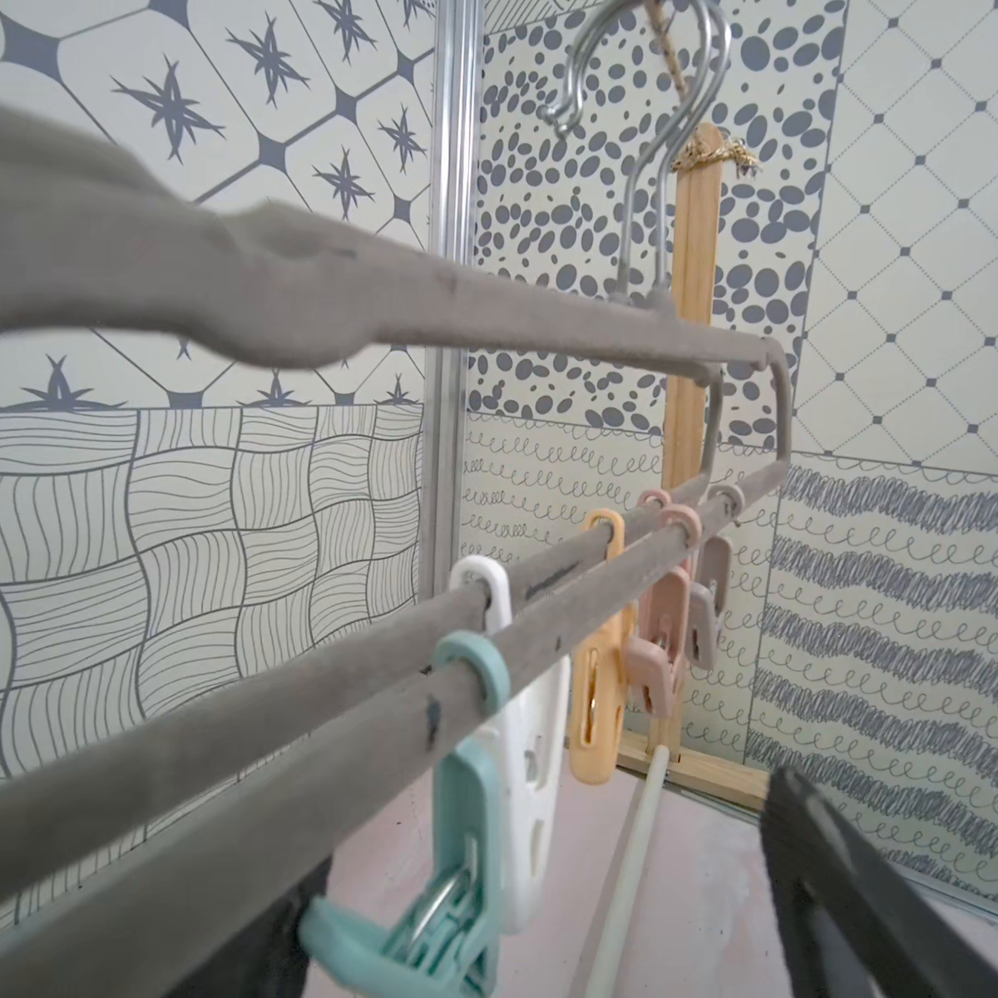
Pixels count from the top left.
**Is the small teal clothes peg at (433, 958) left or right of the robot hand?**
Left.

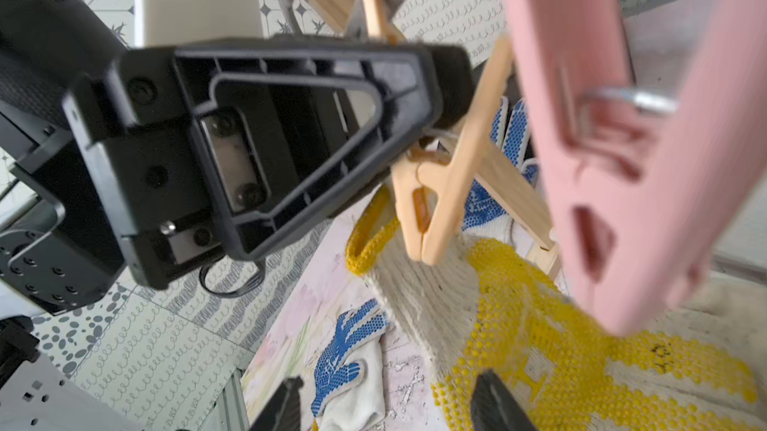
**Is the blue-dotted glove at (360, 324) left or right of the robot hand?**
Left.

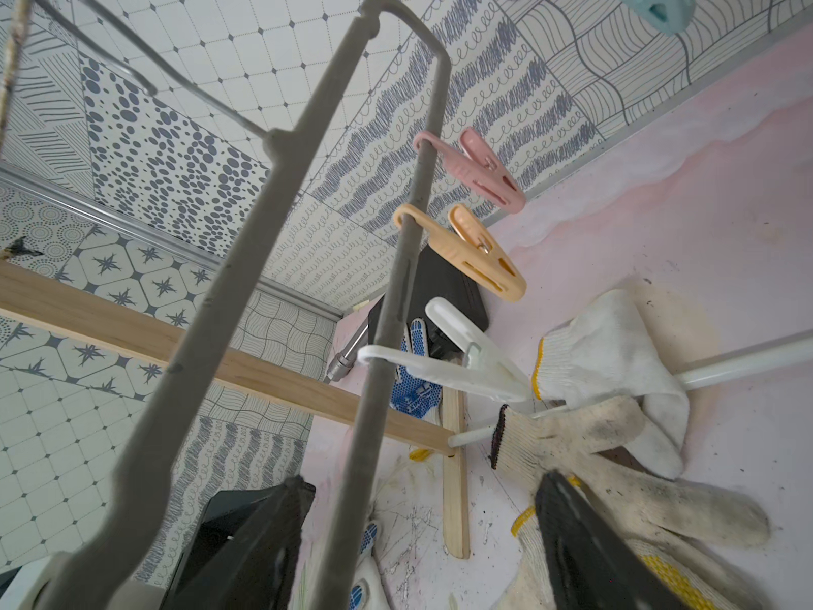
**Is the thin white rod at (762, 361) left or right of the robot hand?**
Right.

